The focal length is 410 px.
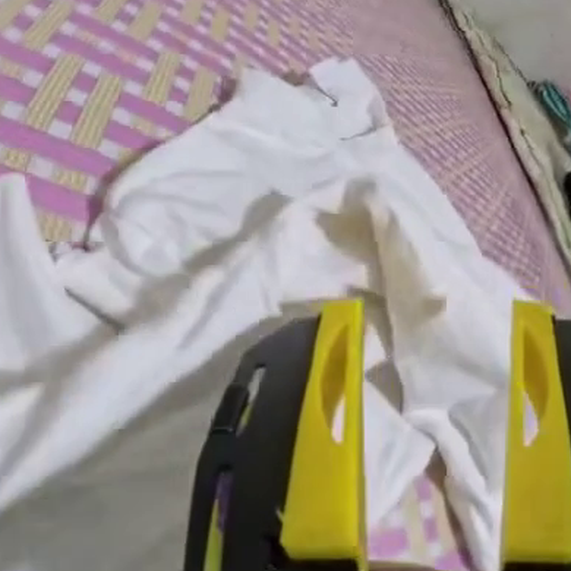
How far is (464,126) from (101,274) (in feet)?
2.72

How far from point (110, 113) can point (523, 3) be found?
242.9 centimetres

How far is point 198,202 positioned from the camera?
274 mm

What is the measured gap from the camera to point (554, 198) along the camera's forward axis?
975 mm

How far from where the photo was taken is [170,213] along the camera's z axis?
0.26 metres

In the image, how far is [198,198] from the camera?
27.4cm

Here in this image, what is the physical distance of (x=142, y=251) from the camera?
236 millimetres

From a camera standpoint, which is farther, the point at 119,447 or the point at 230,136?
the point at 230,136

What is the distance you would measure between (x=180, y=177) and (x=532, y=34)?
253.5 centimetres

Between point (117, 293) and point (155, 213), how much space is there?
0.06 meters

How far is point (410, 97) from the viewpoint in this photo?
2.082ft

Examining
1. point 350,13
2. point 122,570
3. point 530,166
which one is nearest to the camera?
point 122,570

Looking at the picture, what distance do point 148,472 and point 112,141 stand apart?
0.627 ft

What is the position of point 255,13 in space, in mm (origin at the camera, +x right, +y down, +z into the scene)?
(-58, -303, 429)

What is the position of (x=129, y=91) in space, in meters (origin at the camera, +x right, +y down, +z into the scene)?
(-0.119, -0.132, 0.279)

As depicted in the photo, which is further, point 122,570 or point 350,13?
point 350,13

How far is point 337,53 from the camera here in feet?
1.69

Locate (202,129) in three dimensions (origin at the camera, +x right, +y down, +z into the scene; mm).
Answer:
(-65, -109, 295)

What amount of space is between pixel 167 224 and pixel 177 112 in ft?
0.33

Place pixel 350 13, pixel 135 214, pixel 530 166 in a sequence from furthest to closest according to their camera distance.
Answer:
pixel 530 166 → pixel 350 13 → pixel 135 214

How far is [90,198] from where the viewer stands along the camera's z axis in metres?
0.23

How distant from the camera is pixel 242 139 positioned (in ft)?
1.03
